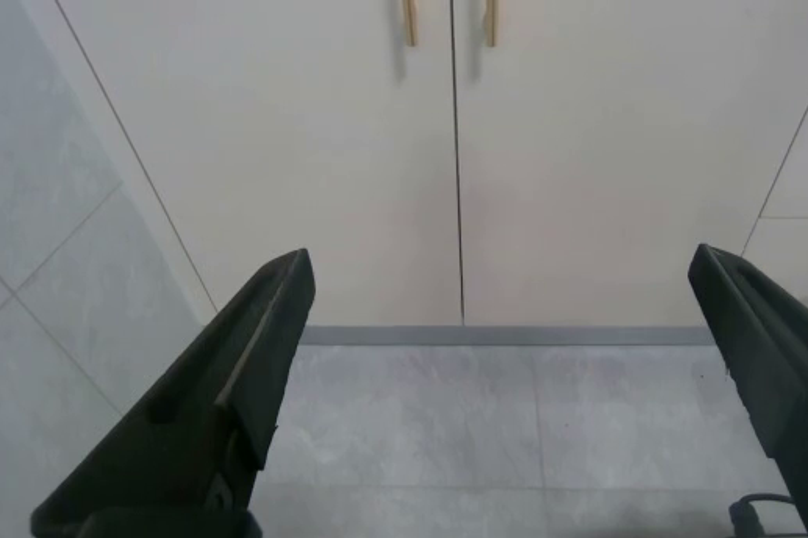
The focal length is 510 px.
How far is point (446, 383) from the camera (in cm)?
94.2
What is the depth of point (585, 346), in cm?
99.2
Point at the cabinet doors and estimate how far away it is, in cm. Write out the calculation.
Pixel: (594, 157)
Endpoints: (461, 162), (779, 162)
Size in pixels = 779 − 461 = 318 px
Actual size ≈ 41.9 cm
Distance = focal length × actual size / size in pixels = 510 × 41.9 / 318 = 67.2 cm
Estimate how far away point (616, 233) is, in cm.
74.1
